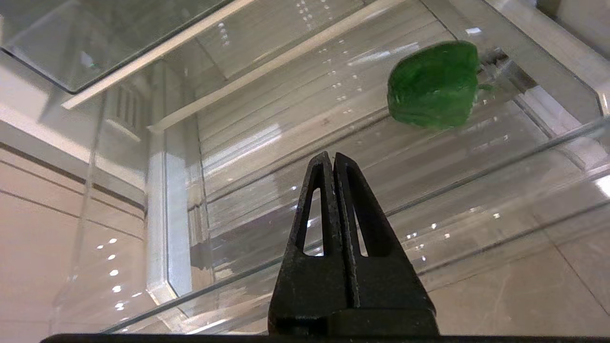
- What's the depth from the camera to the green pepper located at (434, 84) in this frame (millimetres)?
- 269 mm
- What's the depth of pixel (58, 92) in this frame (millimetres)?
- 316 mm
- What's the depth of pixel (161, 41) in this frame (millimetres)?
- 300 mm
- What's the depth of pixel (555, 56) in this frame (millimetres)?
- 259 mm
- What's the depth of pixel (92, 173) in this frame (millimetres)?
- 386 mm
